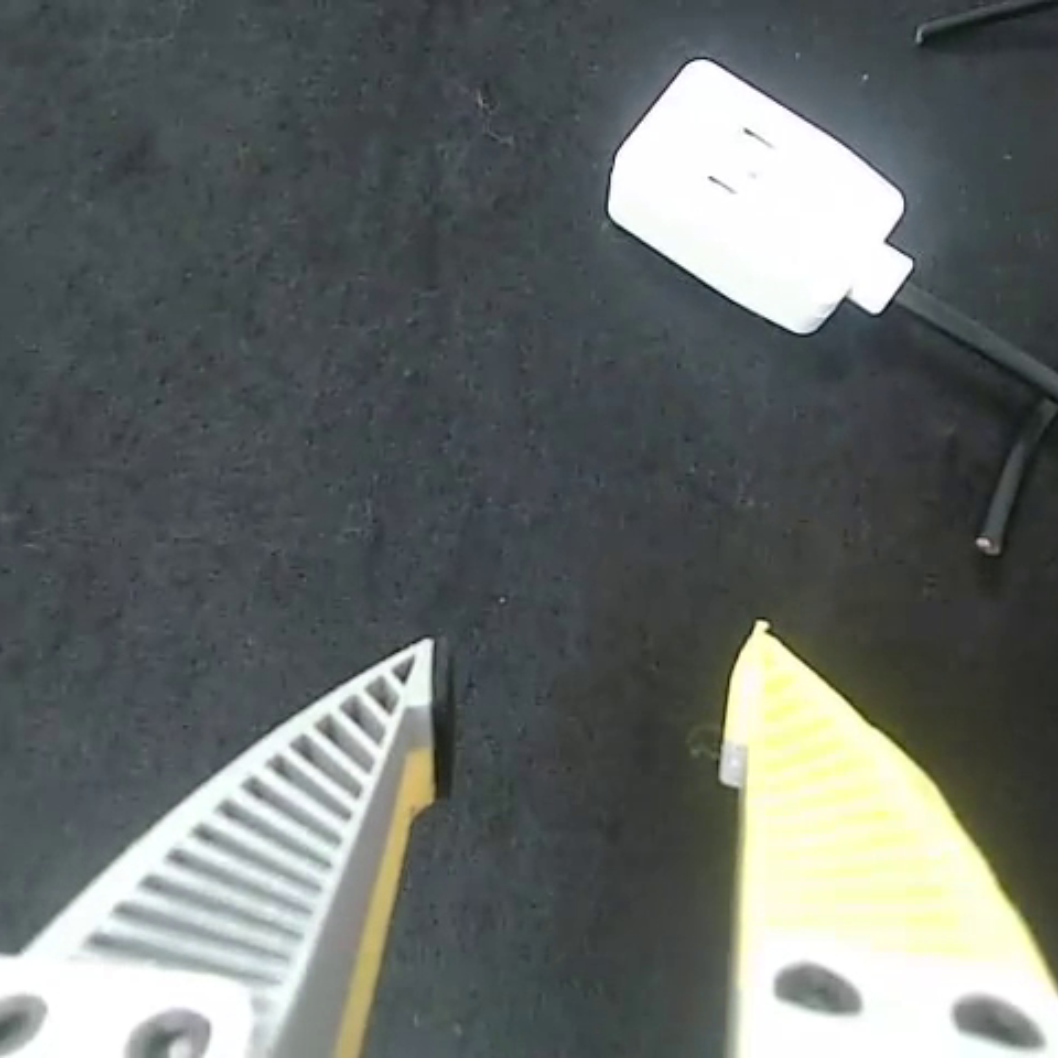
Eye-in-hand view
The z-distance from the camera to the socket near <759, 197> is 18.0 centimeters.
